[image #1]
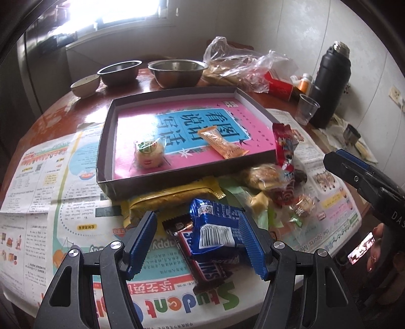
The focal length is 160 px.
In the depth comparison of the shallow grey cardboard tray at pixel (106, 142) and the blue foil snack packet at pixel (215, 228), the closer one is the blue foil snack packet.
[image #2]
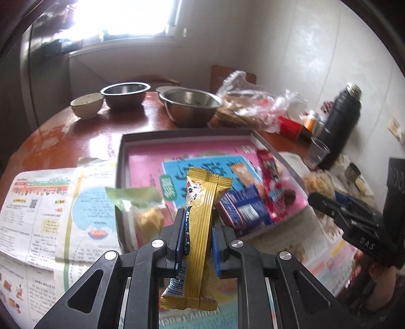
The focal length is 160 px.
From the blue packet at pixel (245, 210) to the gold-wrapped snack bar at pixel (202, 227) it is 11 cm.
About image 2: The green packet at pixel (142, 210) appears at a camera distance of 16 cm.
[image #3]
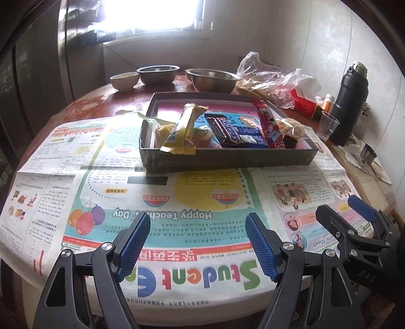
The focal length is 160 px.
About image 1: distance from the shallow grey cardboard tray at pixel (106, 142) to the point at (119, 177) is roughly 7 cm
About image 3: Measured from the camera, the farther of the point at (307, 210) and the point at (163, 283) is the point at (307, 210).
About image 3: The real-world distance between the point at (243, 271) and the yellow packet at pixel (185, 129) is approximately 17 cm.
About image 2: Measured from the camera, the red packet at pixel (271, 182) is 22 cm away.
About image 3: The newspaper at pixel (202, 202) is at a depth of 18 cm.
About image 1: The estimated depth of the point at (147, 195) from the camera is 16 cm.
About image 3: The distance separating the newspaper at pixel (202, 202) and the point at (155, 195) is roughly 6 cm.
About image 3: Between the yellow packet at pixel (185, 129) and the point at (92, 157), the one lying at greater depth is the point at (92, 157).
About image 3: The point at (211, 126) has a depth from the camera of 23 cm.
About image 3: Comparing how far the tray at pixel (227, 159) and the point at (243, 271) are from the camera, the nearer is the point at (243, 271).
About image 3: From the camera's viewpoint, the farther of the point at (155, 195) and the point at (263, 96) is the point at (263, 96).
